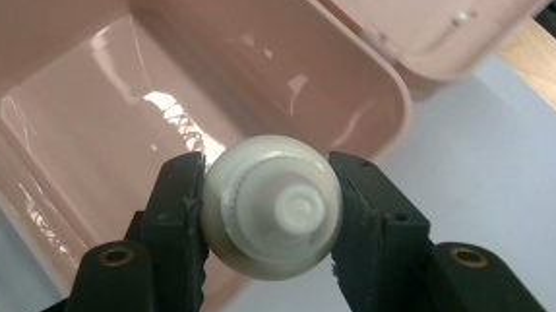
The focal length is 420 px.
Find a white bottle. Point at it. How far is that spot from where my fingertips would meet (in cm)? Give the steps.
Where the fingertips would meet: pixel (263, 187), depth ≈ 11.2 cm
White bottle: pixel (272, 192), depth ≈ 8.1 cm
Forward = object depth − fingertip depth = 8.1 − 11.2 = -3.1 cm
Right of the fingertips ≈ -0.1 cm
Down from the fingertips ≈ -0.1 cm
Straight-line distance = √(forward² + right² + down²) = √((-3.1)² + (-0.1)² + (-0.1)²) = 3.1 cm
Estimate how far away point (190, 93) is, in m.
0.312
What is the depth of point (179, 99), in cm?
31.0
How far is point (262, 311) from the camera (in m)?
0.266
